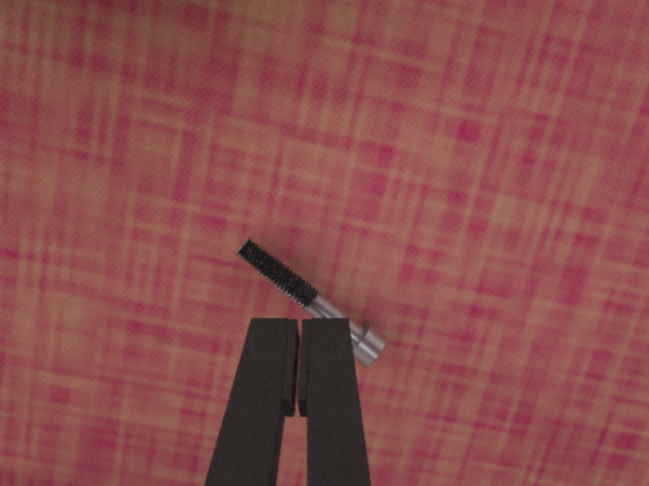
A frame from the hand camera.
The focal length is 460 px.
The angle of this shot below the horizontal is 77 degrees.
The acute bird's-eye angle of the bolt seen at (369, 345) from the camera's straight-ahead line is 53 degrees.
